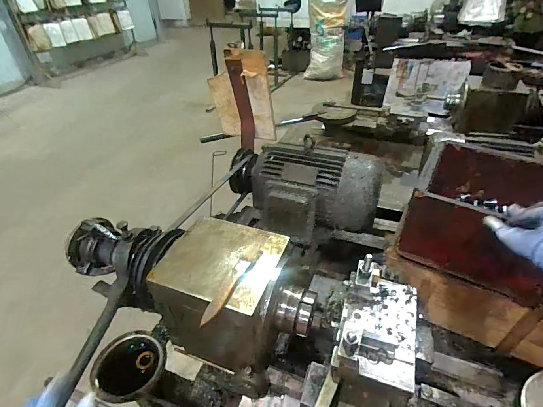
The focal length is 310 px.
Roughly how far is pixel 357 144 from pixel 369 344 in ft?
3.917

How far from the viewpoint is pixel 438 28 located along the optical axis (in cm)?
234.0

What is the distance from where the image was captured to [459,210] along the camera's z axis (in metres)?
0.525

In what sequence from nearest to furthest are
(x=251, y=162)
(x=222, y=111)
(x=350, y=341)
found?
1. (x=350, y=341)
2. (x=251, y=162)
3. (x=222, y=111)

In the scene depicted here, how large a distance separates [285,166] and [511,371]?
62.8 cm

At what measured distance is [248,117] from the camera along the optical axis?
985mm

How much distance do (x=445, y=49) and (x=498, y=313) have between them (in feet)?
7.991

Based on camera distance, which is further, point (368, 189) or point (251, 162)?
point (251, 162)

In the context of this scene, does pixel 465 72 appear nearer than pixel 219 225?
No

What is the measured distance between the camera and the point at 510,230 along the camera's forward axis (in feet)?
1.271

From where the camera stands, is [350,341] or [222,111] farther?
[222,111]

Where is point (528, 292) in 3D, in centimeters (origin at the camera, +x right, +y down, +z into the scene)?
(42.7, 14.7, 51.7)

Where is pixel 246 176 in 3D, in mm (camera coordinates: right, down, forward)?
(-66, -73, 838)

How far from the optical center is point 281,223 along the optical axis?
0.699 meters

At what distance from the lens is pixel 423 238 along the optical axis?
0.593 m

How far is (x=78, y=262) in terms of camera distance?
23.27 inches

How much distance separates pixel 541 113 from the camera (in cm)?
99.8

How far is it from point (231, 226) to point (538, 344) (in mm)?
615

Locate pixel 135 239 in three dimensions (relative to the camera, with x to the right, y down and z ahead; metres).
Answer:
(-0.241, 0.064, 0.553)

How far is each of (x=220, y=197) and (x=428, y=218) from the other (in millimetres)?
1364

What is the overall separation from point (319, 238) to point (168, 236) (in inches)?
15.52

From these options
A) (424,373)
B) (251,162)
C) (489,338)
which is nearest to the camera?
(424,373)

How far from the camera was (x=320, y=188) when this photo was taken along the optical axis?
71.3cm
